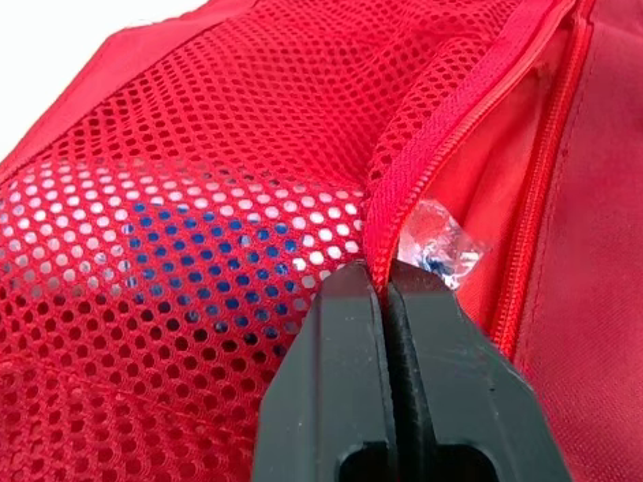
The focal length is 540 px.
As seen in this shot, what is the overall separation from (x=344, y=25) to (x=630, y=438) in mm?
124

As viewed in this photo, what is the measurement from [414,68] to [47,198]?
0.302ft

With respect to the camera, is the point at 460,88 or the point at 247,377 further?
the point at 460,88

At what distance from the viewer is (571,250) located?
0.382ft

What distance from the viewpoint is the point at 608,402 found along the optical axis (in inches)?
3.85

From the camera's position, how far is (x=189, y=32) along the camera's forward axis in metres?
0.161

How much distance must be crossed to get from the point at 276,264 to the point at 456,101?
0.055 m

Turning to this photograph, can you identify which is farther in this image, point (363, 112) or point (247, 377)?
point (363, 112)

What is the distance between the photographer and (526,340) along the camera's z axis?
0.340 ft

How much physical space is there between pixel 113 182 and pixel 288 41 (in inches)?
2.58

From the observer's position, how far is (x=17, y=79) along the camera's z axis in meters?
0.188

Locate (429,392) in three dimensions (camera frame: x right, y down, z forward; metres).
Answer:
(0.012, 0.017, 0.060)

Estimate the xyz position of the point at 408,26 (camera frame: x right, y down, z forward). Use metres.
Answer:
(0.025, -0.060, 0.147)

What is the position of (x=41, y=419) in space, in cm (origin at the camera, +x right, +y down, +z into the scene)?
(-4.8, 3.1, 9.2)

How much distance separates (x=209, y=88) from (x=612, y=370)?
111mm

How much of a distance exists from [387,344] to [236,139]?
6.8 cm

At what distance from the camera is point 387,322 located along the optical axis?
2.98 inches

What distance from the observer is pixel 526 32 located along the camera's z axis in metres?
0.140

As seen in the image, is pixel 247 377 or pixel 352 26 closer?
pixel 247 377

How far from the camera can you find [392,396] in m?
0.067

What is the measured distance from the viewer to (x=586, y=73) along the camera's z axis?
0.141m
